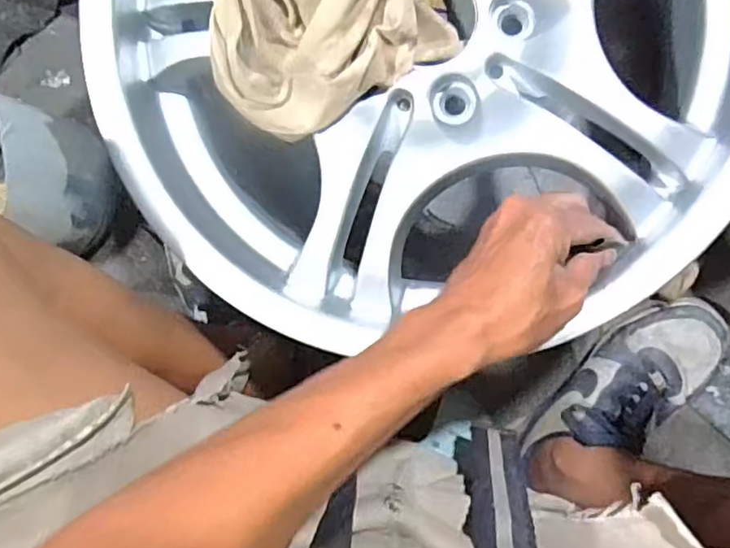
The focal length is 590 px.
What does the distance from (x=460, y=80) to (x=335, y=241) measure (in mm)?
145

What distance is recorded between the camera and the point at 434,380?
0.986ft

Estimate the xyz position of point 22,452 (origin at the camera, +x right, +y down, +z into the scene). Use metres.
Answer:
(-0.159, 0.082, 0.298)

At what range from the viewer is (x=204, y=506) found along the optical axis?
0.27 meters

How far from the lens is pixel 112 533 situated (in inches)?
9.97

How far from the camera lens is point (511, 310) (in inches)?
12.55

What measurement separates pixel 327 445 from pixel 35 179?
1.408 ft

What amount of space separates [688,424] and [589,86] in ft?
1.31

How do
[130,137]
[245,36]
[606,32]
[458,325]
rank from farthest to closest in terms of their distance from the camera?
1. [606,32]
2. [130,137]
3. [245,36]
4. [458,325]

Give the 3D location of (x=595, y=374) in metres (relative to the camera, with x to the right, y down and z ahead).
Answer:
(0.217, 0.093, 0.552)

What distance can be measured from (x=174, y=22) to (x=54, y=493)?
327mm

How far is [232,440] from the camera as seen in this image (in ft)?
0.94

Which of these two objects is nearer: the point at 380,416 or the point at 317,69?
the point at 380,416

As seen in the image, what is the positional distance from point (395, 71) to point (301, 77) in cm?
6.5

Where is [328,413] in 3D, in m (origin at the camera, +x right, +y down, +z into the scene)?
(-0.016, 0.065, 0.290)

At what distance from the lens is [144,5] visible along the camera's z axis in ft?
1.41

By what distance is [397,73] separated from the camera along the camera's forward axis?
40.2 cm

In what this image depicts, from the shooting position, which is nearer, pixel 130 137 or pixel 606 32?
pixel 130 137

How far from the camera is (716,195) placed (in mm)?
352

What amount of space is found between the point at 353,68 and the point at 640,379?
386 millimetres

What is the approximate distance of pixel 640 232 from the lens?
384 mm

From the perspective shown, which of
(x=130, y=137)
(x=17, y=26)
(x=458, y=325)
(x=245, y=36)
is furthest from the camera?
(x=17, y=26)

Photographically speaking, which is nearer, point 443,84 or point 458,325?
point 458,325
